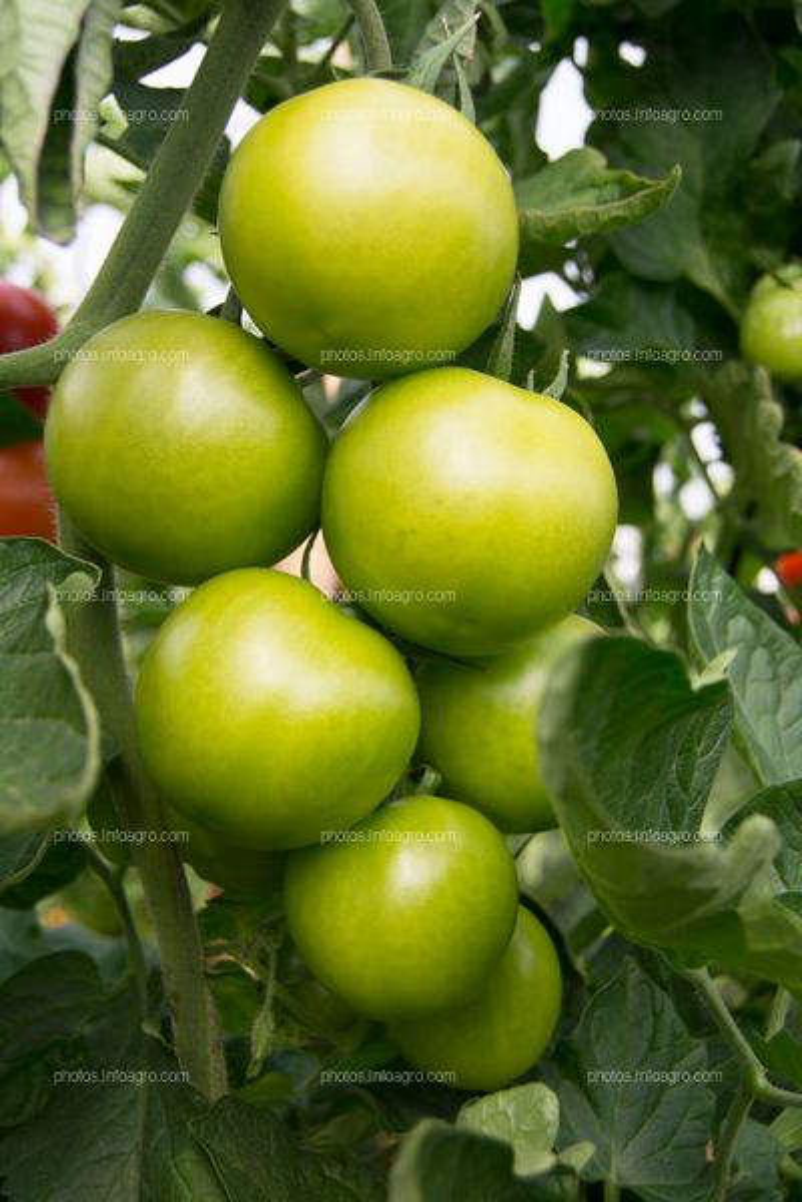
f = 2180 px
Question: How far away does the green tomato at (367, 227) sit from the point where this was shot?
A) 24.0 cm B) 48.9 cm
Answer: B

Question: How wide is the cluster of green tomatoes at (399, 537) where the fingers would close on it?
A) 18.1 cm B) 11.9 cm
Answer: B

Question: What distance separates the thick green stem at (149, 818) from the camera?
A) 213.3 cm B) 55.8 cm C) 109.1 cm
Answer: B

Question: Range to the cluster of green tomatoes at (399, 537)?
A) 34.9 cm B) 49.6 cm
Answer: B

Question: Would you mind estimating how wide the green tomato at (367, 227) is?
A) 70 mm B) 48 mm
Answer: A

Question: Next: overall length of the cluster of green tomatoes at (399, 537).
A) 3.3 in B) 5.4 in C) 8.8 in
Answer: C

